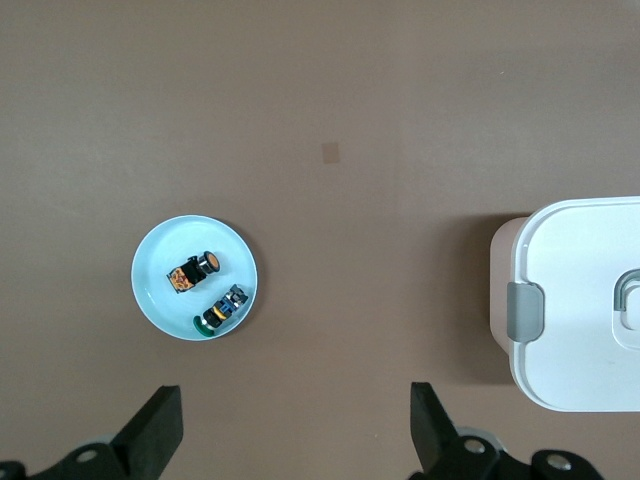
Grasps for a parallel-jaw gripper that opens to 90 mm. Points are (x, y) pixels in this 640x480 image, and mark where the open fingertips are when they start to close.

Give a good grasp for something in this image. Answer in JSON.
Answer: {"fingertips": [[186, 252], [207, 286]]}

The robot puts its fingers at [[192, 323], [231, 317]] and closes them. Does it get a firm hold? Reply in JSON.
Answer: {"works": false, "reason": "too_narrow"}

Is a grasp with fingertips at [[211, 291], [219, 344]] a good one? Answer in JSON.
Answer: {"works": true}

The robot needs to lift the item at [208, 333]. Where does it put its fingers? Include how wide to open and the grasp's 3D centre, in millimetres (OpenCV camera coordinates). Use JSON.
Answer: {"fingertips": [[208, 299], [228, 337]], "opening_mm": 65, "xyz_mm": [-157, 111, 580]}

